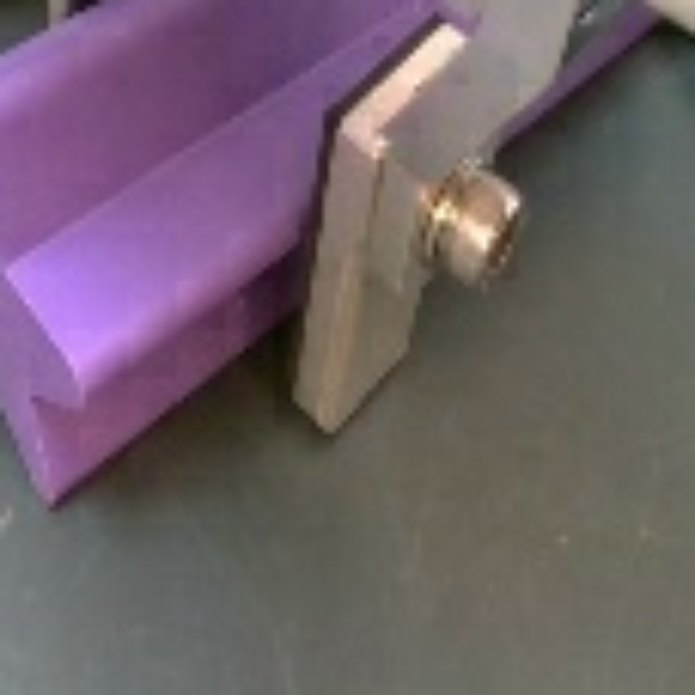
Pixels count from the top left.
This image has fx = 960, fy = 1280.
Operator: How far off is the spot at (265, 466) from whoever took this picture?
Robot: 5.3 in
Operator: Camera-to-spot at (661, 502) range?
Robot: 5.8 in
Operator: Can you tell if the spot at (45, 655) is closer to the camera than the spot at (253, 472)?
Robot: yes
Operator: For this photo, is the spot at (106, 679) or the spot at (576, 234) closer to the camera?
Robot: the spot at (106, 679)
